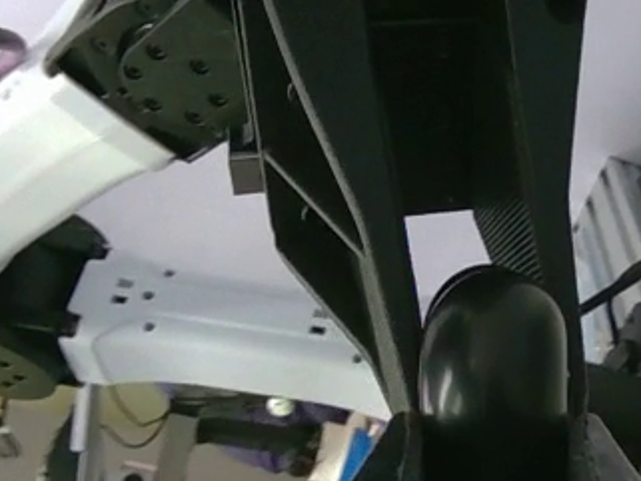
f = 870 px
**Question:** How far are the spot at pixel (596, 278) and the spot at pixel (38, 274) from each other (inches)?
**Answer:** 16.3

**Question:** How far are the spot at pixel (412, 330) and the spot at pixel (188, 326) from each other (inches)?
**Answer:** 13.1

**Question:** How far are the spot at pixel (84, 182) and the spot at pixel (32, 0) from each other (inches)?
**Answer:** 16.3

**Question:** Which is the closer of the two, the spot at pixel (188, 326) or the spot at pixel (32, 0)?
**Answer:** spot at pixel (188, 326)

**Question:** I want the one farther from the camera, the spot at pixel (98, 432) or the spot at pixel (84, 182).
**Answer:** spot at pixel (98, 432)

